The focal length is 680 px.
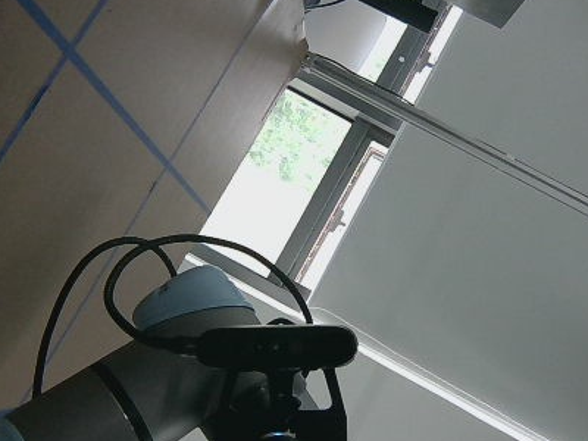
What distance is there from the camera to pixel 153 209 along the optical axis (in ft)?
3.407

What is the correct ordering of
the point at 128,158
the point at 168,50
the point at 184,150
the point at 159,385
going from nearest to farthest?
the point at 159,385 < the point at 168,50 < the point at 128,158 < the point at 184,150

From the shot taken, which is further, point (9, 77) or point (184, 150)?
point (184, 150)

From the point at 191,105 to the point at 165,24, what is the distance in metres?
0.204

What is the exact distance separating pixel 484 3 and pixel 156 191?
0.616 m

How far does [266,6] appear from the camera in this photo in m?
1.033

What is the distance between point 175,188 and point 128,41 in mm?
394

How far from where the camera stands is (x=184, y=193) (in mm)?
1130

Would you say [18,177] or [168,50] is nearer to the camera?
[18,177]

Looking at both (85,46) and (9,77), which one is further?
(85,46)

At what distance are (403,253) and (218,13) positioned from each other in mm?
1781

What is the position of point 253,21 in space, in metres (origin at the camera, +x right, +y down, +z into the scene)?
(-0.059, -0.293, 1.015)

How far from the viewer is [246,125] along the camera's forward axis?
127.4cm

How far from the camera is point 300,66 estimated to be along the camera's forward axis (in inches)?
55.40

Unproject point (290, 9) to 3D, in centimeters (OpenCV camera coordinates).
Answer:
(-0.5, -35.1, 114.4)

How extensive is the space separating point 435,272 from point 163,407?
2.138 meters

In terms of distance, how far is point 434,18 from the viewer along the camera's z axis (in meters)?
1.147

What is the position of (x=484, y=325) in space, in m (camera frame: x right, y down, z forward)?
(0.705, 0.390, 2.481)

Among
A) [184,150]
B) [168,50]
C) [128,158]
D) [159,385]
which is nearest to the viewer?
[159,385]

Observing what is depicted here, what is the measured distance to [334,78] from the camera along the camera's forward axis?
1424mm

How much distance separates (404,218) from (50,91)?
2.032m

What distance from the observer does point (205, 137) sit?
1.082 meters

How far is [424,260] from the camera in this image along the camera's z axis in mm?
2531
